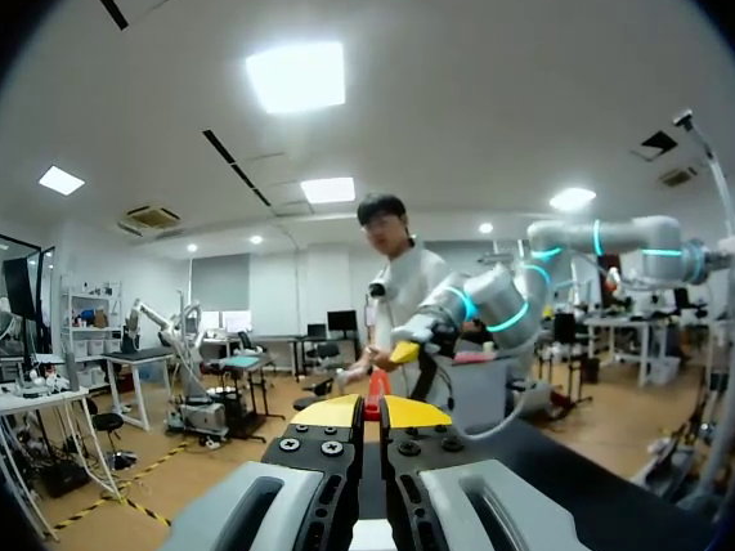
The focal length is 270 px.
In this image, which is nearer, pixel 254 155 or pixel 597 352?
pixel 254 155

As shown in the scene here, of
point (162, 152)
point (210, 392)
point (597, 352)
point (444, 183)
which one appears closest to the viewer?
point (162, 152)

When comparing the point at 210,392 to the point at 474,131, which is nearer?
the point at 474,131

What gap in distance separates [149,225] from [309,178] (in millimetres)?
2750

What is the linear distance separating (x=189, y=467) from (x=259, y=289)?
4031mm

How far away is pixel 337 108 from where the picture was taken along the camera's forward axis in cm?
177.4

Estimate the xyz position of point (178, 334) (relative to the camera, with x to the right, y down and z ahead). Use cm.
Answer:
(-199.6, 60.5, 232.2)

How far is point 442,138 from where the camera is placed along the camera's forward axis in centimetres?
221.0

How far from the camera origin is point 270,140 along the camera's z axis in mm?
2056

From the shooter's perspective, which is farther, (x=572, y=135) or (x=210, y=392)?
(x=210, y=392)

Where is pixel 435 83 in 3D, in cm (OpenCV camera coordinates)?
(46.2, -134.5, 151.2)

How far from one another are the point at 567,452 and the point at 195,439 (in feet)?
9.01

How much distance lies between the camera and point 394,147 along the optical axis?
235.5cm

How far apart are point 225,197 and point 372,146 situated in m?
1.90

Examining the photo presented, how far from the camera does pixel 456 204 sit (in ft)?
12.65

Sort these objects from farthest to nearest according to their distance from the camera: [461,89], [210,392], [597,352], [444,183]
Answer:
[597,352] > [444,183] > [210,392] > [461,89]

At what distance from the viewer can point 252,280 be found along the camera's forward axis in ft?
16.83

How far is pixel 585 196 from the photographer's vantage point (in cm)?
325.2

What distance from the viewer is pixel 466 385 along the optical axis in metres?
1.64

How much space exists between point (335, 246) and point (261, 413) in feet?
11.15

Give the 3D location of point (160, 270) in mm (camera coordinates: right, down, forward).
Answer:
(-4148, -107, 4305)

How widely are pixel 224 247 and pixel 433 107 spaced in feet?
14.35

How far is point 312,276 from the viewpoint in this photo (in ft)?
16.92
